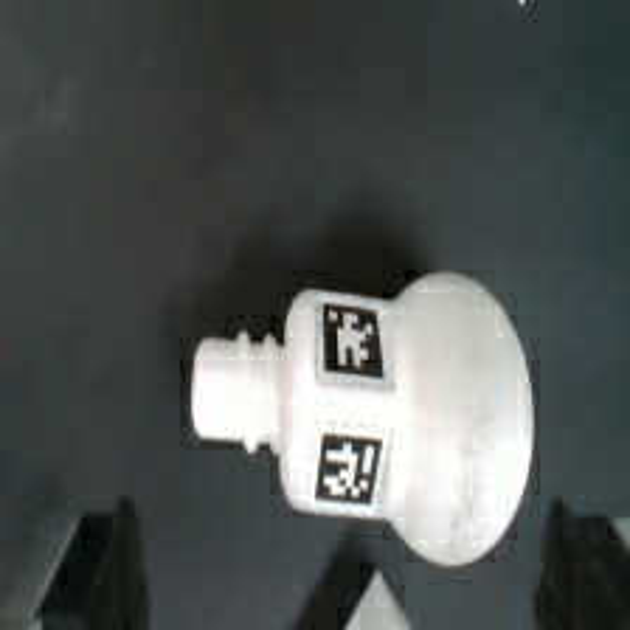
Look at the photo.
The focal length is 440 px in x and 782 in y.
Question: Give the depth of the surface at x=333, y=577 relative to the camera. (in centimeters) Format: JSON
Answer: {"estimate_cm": 19.8}

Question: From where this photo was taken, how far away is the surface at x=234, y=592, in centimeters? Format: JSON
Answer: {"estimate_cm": 18.7}

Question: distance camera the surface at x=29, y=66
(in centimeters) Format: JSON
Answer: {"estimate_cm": 15.0}

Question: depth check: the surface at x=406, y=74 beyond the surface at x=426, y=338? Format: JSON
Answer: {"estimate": true}

